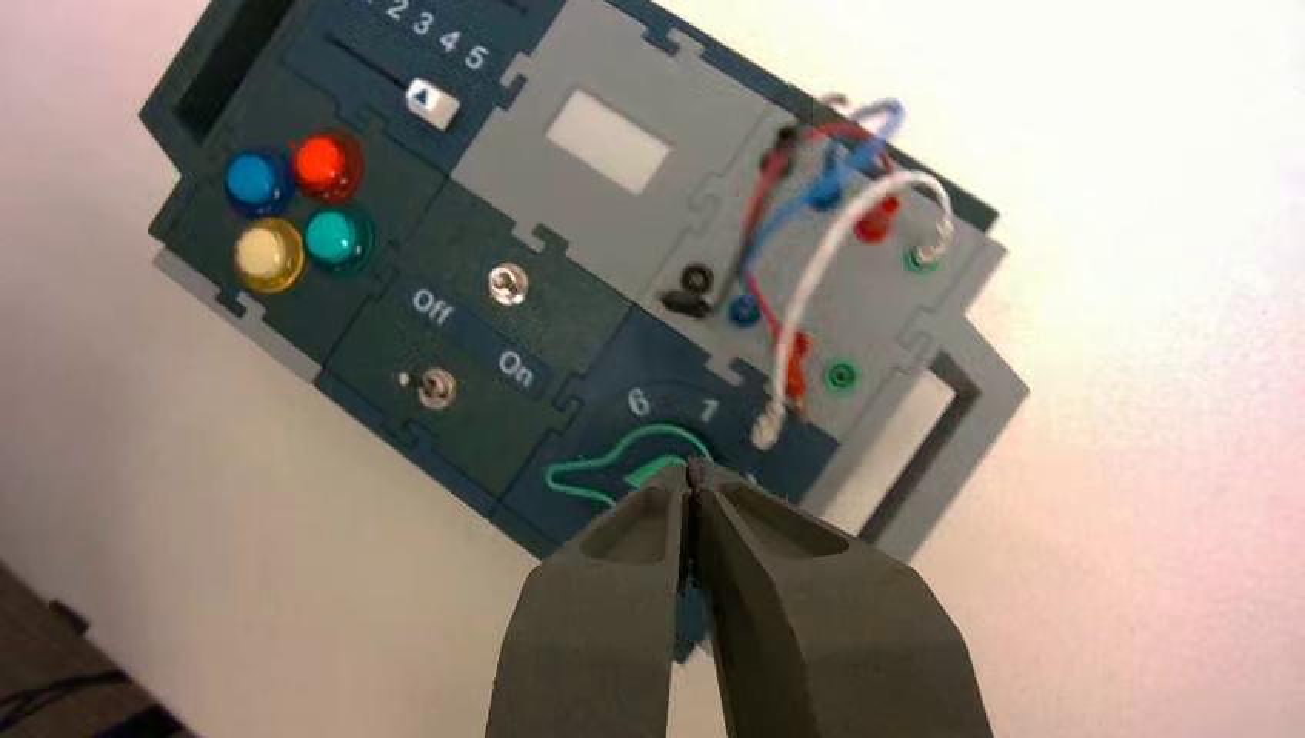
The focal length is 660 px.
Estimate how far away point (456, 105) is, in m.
0.281
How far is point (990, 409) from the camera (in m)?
0.252
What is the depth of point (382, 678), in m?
0.369
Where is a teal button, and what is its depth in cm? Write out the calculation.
Location: (337, 237)
Opposite edges: (308, 225), (364, 253)
Span in pixels = sqrt((364 - 308)**2 + (253 - 225)**2) = 63 px
Real span ~ 2.7 cm
Distance from the camera = focal length * real span / span in pixels = 660 * 2.7 / 63 = 28.3 cm
